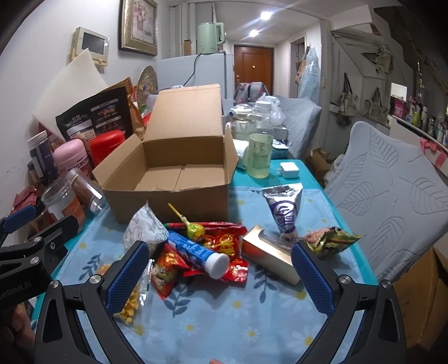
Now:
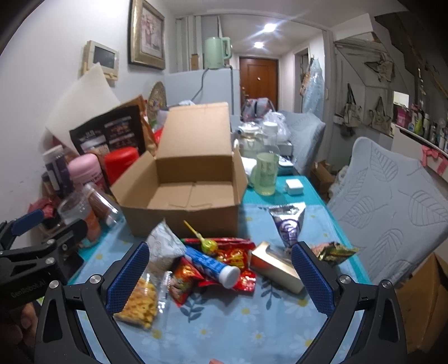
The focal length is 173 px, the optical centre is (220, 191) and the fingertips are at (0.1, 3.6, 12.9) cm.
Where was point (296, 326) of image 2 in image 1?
[293, 322]
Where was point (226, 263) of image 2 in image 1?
[214, 250]
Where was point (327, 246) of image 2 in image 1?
[327, 231]
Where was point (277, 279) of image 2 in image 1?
[272, 268]
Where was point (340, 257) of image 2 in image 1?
[342, 244]
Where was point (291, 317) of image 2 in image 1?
[288, 311]
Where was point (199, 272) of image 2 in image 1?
[184, 261]
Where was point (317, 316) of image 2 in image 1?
[317, 314]
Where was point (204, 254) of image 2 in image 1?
[189, 240]
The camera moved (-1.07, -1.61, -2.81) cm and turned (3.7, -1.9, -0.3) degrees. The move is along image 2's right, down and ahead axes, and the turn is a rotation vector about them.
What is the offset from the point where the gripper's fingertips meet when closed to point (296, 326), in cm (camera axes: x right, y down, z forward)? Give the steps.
Match in image 1: (293, 322)
Lens distortion: too large to triangulate
Depth by eye: about 17.1 cm
Right of the camera: about 10.8 cm
Down from the camera: about 19.3 cm
From the fingertips = (right, down, depth) - fingertips = (10.8, 19.3, 17.1) - (0.1, 3.6, 12.9) = (10.7, 15.7, 4.2) cm
Is that point where the fingertips would close? no
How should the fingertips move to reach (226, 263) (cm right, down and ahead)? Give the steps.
Match in image 1: (214, 250)
Lens distortion: small
Corrected for the turn = (214, 250) rotated by (-3.7, 1.9, 0.3) degrees = (219, 263)
Shift in x = 219 - 226 = -7 px, too small to triangulate
Depth by eye: about 25.6 cm
Right of the camera: about 1.0 cm
Down from the camera: about 11.4 cm
From the fingertips = (right, down, depth) - fingertips = (1.0, 11.4, 25.6) - (0.1, 3.6, 12.9) = (0.9, 7.8, 12.7) cm
Is that point where the fingertips would close? no
